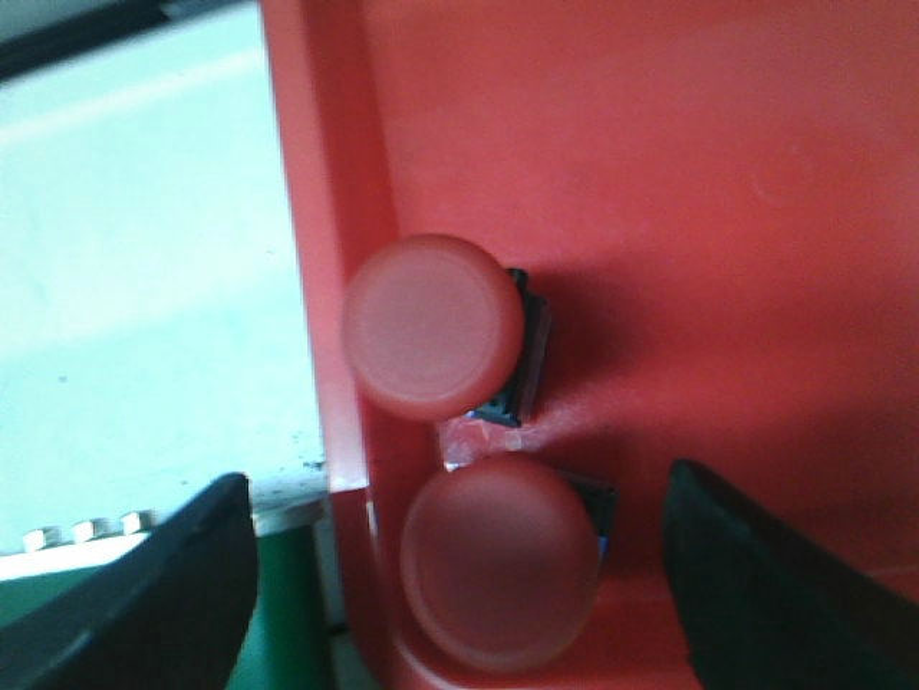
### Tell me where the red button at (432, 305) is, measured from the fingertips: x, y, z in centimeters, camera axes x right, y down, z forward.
(-0.7, -3.7, 2.6)

